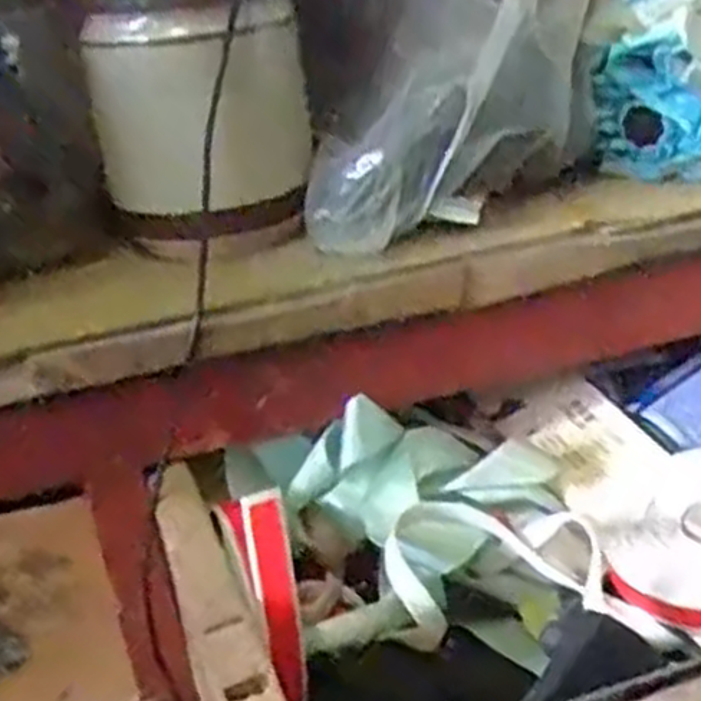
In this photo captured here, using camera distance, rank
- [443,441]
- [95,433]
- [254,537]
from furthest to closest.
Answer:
[443,441] > [95,433] > [254,537]

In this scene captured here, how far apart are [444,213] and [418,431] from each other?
0.326 ft

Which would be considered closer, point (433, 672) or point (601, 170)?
point (433, 672)

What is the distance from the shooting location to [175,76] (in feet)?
1.497

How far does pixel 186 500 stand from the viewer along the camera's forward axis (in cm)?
44.8

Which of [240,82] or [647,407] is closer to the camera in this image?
[240,82]

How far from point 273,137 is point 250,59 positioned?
0.042 meters

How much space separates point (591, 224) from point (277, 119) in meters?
0.147

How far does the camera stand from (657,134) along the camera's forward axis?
0.517 m

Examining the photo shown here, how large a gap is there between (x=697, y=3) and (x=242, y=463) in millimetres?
287

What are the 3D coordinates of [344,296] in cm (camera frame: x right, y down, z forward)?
(-0.3, -2.2, 44.7)

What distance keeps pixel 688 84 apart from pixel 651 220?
0.219 ft

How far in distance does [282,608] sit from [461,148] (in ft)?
0.675

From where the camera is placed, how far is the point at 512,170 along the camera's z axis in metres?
0.478

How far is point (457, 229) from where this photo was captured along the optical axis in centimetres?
47.1

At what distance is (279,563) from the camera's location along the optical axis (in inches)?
14.75

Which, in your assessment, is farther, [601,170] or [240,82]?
[601,170]

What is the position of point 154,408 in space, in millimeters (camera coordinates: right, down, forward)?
(-79, 24, 439)

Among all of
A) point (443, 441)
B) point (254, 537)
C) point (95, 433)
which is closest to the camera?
point (254, 537)

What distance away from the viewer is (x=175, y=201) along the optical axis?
50.1 cm

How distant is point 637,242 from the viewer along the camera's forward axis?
0.481 m

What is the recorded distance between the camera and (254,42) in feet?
1.482

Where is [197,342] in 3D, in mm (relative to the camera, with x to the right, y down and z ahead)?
(-60, -3, 427)
